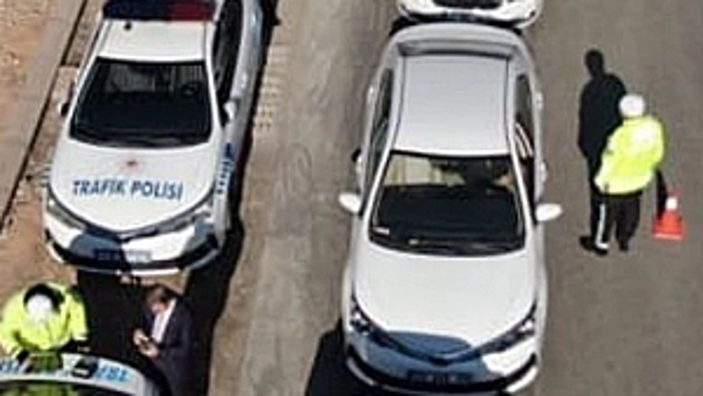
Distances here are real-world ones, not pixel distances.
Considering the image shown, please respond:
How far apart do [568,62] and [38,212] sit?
5.74 m

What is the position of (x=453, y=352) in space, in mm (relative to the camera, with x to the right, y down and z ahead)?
(810, 1225, 12790)

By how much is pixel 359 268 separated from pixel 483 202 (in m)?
1.20

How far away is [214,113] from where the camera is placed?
48.8 feet

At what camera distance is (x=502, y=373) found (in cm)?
1288

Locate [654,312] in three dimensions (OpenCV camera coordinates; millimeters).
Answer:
(2691, 1017, 14247)

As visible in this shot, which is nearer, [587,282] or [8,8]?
[587,282]

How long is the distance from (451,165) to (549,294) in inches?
64.1

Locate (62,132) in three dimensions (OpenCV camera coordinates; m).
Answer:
(-2.69, -0.61, 14.96)

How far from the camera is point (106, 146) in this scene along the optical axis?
14.7 metres

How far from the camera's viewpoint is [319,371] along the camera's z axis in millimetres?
13889

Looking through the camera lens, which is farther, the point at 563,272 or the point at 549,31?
the point at 549,31

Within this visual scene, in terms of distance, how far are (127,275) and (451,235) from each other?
3064 mm

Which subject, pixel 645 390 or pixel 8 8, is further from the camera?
pixel 8 8

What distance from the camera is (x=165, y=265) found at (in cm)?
1425

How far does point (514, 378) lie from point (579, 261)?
216 centimetres

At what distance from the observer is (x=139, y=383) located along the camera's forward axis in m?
12.5

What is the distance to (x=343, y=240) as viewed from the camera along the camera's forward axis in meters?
15.1

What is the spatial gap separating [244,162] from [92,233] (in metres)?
2.21

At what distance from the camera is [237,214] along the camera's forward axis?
50.4 feet

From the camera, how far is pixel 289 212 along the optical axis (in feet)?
50.5
